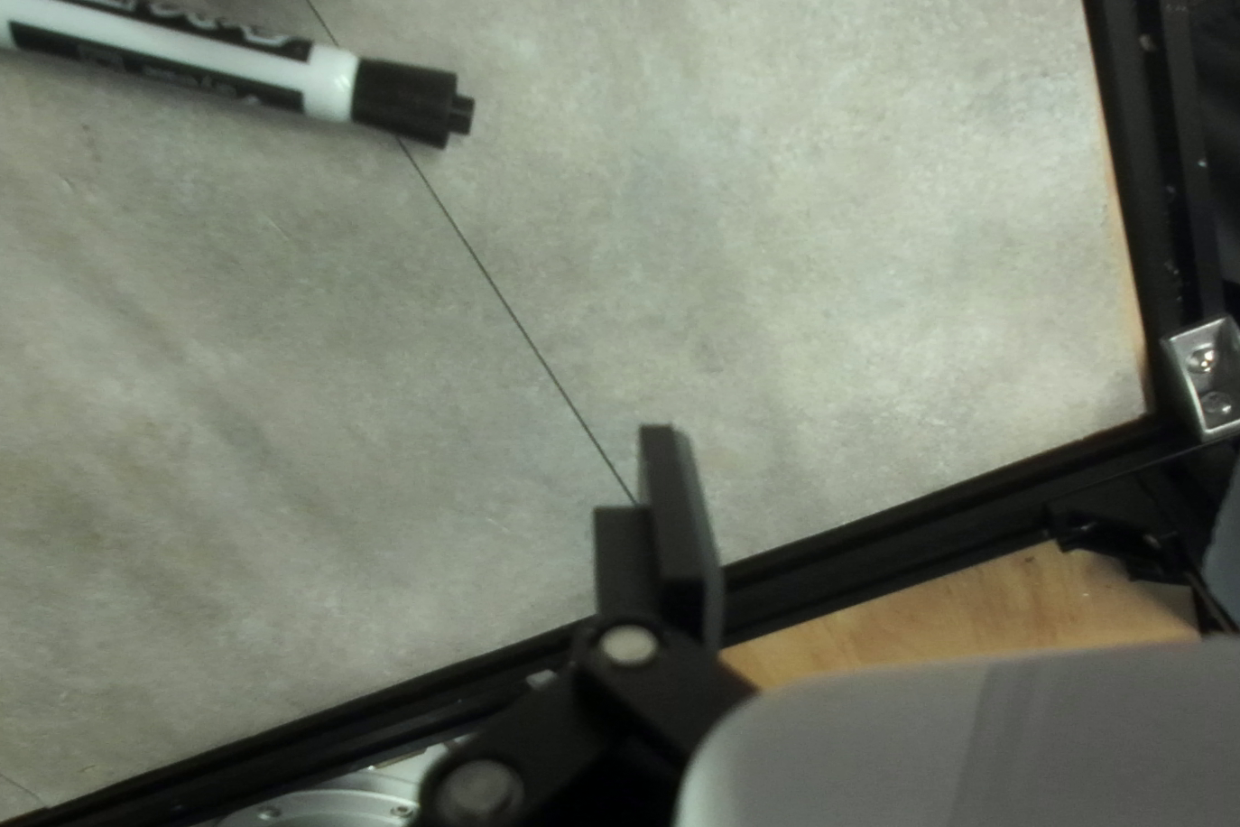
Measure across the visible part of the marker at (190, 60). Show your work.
Physical size ≈ 1.5 cm
Endpoints: (184, 86), (201, 16)
Size in pixels = √((201 − 184)² + (86 − 16)²) = 72 px
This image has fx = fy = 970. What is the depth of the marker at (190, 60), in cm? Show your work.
Distance = focal length × physical size / size in pixels = 970 × 1.5 / 72 = 20.2 cm
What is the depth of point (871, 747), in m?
0.075
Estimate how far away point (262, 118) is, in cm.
23.2
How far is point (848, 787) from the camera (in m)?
0.072
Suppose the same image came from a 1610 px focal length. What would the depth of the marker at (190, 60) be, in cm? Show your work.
Distance = focal length × physical size / size in pixels = 1610 × 1.5 / 72 = 33.5 cm
